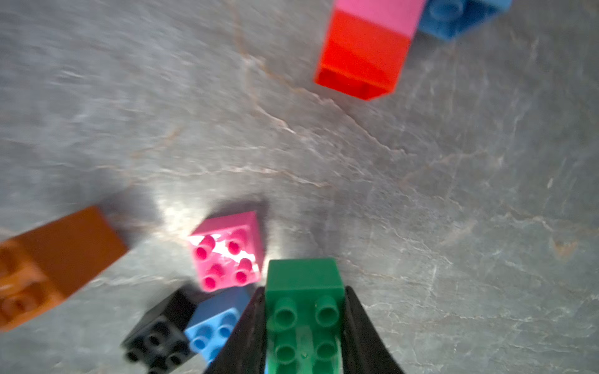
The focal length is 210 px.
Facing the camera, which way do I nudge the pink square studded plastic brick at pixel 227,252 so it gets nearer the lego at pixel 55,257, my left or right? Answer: Right.
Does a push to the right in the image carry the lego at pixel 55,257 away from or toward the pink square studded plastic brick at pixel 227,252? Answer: Toward.
